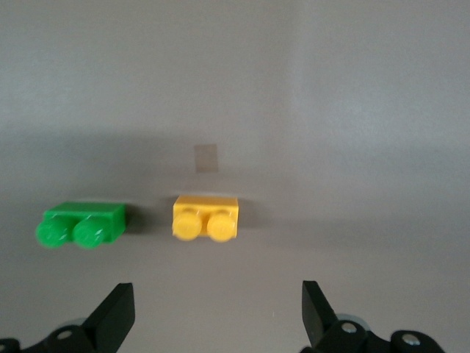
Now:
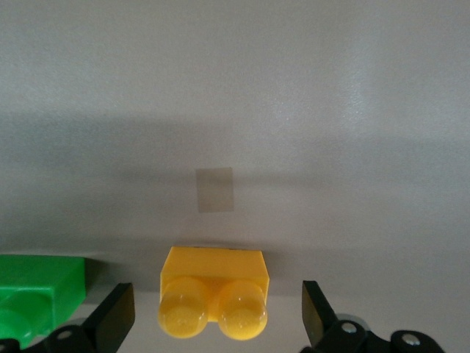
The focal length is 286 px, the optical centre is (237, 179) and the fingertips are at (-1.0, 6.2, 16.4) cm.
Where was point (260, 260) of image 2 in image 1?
[235, 201]
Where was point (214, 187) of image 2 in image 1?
[205, 157]
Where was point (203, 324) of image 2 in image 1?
[198, 231]
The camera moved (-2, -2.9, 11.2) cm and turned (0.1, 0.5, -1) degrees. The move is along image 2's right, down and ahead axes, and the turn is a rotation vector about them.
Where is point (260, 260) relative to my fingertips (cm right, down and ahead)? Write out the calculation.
Match in image 1: (235, 201)
Lens distortion: small
Corrected for the turn = (235, 201) rotated by (-0.1, -0.5, 1) degrees = (232, 201)
Shift in y = 201 - 260 = -59 px
Pixels from centre = 201 - 179 = 22 px
Depth = (focal length * move down - pixels from centre * move ahead) / shift = (286 * (-2.9) - 22 * 11.2) / (-59) = (-829.4 - 246.4) / (-59) = -1075.8 / (-59) = 18.2 cm
Right of the camera = (x - centre x) * depth / focal length = (260 - 237) * 18.2 / 286 = 1.5 cm
Down from the camera = (y - centre y) * depth / focal length = (260 - 179) * 18.2 / 286 = 5.2 cm
Offset = (right, down, depth) - fingertips = (1.5, 5.2, 18.2) - (-1.0, 6.2, 16.4) = (2.5, -1.0, 1.8) cm
Between the fingers? no
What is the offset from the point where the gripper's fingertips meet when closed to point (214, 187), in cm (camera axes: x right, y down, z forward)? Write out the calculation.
Match in image 1: (205, 157)
Lens distortion: small
Corrected for the turn = (205, 157) rotated by (-0.1, -0.5, 1) degrees = (203, 157)
Shift in y = 157 - 187 = -30 px
Pixels from centre = 157 - 179 = -22 px
Depth = (focal length * move down - pixels from centre * move ahead) / shift = (286 * (-2.9) - (-22) * 11.2) / (-30) = (-829.4 - (-246.4)) / (-30) = -583 / (-30) = 19.4 cm
Right of the camera = (x - centre x) * depth / focal length = (214 - 237) * 19.4 / 286 = -1.6 cm
Down from the camera = (y - centre y) * depth / focal length = (187 - 179) * 19.4 / 286 = 0.5 cm
Offset = (right, down, depth) - fingertips = (-1.6, 0.5, 19.4) - (-1.0, 6.2, 16.4) = (-0.6, -5.7, 3.0) cm
Between the fingers? no
